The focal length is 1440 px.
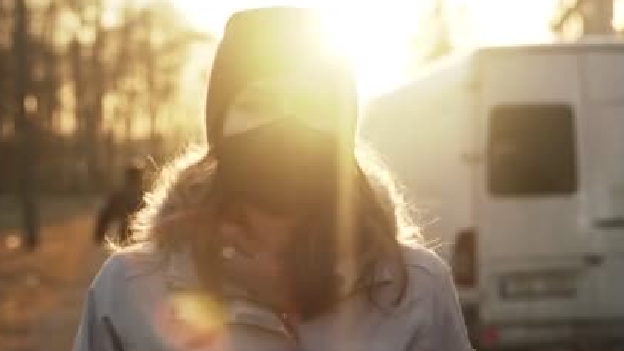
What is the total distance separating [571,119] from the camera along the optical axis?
10.2 m

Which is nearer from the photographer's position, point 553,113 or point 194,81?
point 553,113

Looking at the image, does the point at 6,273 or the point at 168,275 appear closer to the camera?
the point at 168,275

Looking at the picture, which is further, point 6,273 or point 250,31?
point 6,273

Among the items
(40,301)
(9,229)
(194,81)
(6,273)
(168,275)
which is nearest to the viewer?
(168,275)

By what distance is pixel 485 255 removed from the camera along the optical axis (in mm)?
9906

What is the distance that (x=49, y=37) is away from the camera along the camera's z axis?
53.1 metres

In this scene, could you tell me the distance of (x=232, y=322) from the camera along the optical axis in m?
2.31

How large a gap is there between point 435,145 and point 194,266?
835cm

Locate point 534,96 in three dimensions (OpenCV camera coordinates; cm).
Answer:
(155, -55, 1003)

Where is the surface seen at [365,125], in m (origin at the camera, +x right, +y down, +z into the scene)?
(0.52, -0.49, 14.09)

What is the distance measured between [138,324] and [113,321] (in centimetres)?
5

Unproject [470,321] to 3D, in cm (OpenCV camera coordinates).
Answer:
(110, 101, 995)

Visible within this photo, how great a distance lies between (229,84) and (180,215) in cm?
24

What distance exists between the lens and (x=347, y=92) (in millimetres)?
2485

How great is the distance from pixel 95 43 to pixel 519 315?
53.3 m

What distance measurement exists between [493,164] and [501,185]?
0.53ft

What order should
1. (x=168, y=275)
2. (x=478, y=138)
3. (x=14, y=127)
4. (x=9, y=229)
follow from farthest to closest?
(x=9, y=229), (x=14, y=127), (x=478, y=138), (x=168, y=275)

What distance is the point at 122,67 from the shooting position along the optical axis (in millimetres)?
65982

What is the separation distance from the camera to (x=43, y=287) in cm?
2323

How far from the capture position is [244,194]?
2.44m

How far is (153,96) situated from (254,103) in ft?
221

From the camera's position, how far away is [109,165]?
254 ft
